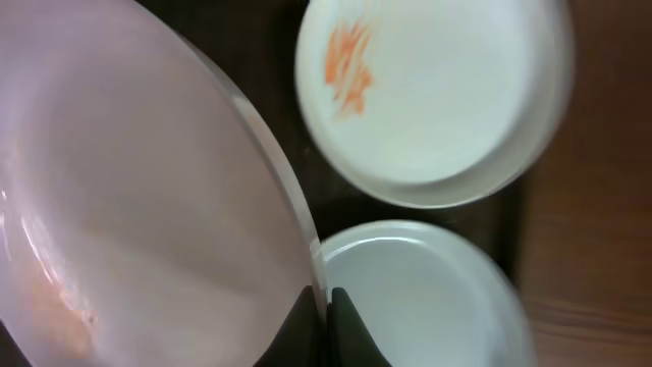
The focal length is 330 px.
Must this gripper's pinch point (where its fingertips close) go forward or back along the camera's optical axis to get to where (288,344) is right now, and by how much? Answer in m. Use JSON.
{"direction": "back", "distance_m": 0.032}

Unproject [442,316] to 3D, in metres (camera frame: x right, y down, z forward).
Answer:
(0.091, 0.102, 0.250)

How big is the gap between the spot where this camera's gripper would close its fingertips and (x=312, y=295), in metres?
0.011

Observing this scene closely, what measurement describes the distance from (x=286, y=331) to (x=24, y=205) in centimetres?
14.9

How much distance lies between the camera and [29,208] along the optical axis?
0.480ft

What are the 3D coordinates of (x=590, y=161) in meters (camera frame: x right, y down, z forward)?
(0.233, -0.018, 0.285)

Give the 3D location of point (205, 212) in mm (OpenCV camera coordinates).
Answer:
(-45, 12, 126)

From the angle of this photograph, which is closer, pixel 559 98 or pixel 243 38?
pixel 243 38

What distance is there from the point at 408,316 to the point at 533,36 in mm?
234

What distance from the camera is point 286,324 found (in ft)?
0.232

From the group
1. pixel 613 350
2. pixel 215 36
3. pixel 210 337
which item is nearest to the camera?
pixel 210 337

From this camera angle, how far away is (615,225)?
285 millimetres

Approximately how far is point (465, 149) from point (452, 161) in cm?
1.4

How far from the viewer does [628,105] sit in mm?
295

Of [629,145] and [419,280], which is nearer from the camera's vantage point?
[419,280]

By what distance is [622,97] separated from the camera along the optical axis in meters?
0.294

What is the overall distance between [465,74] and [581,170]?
0.449 feet

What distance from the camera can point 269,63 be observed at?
0.247 meters

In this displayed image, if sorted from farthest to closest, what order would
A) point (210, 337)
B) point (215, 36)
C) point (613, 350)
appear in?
point (613, 350)
point (215, 36)
point (210, 337)

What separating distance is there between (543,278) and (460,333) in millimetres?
87

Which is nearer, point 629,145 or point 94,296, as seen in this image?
point 94,296

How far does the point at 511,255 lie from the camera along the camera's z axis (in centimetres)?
26.7

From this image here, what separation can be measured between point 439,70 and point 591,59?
154mm

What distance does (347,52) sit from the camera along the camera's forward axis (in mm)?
245

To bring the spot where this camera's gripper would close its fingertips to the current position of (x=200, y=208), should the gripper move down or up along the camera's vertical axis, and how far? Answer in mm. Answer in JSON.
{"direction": "up", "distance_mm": 25}

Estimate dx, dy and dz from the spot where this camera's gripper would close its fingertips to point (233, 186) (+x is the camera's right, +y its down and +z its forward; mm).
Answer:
(-32, -33, 23)

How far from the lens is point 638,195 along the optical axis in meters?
0.290
